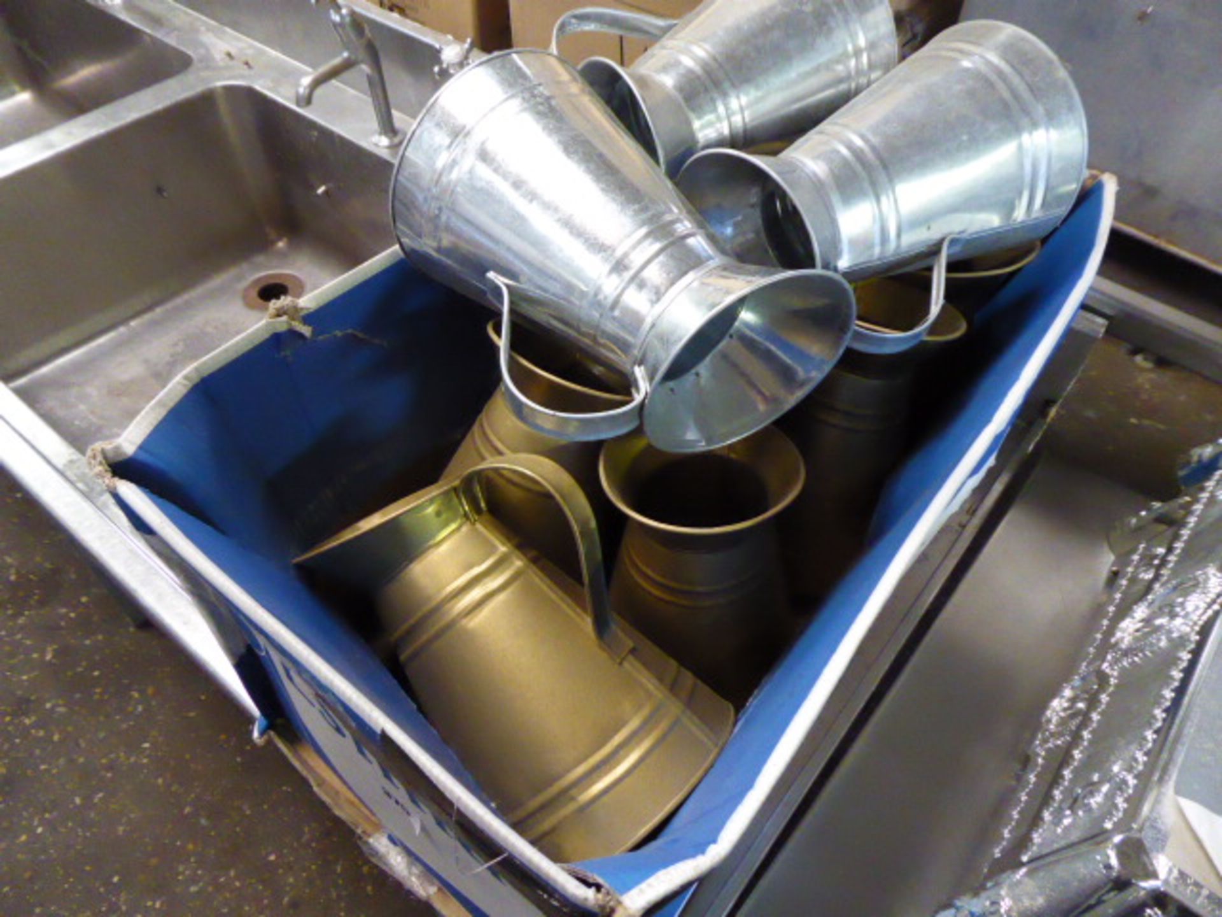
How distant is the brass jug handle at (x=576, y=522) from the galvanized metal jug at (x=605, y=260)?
13.6 centimetres
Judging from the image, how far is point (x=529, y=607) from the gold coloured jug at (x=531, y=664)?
3.4 centimetres
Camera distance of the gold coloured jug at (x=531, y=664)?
57.7 centimetres
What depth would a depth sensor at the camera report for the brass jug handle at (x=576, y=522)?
54.9 centimetres
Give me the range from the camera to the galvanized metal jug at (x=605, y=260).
52.9 centimetres
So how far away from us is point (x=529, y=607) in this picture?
59.6 centimetres
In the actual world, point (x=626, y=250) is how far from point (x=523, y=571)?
19.8 centimetres
